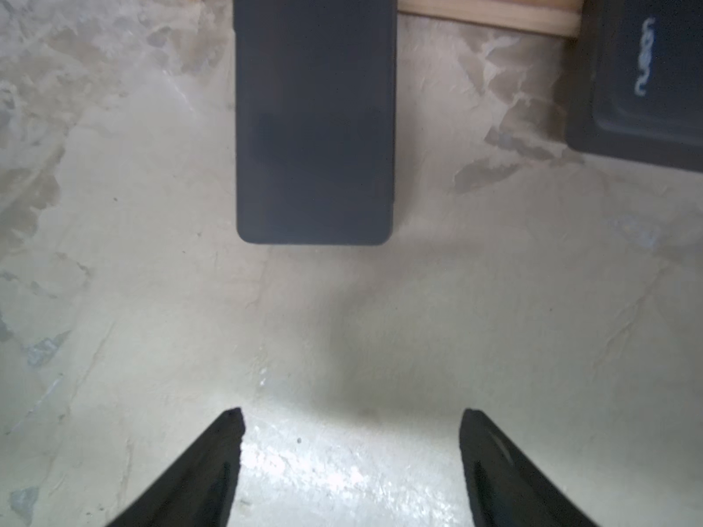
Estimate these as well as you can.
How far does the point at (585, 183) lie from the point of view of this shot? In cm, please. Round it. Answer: 15 cm or so.
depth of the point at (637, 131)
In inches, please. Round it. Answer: Its depth is about 4 in.
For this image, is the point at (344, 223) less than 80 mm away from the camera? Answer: Nope
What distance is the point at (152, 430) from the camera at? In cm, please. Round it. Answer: 15 cm, roughly.
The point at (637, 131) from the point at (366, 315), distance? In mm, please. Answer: About 127 mm, straight-line.
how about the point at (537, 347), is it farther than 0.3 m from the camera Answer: Nope
